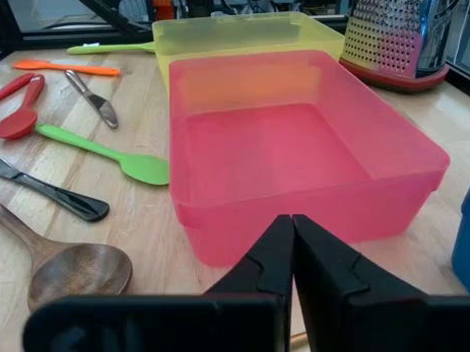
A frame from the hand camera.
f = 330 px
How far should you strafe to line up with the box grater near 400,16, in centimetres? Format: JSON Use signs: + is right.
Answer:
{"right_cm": 17.4}
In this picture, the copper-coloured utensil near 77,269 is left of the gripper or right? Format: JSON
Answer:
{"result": "left"}
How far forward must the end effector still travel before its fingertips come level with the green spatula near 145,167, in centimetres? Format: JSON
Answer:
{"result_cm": 21.1}
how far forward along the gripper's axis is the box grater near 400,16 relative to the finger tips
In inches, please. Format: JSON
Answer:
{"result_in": 14.8}
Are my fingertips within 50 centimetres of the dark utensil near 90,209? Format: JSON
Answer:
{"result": true}
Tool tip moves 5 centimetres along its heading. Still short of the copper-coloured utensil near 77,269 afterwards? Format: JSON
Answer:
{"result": true}
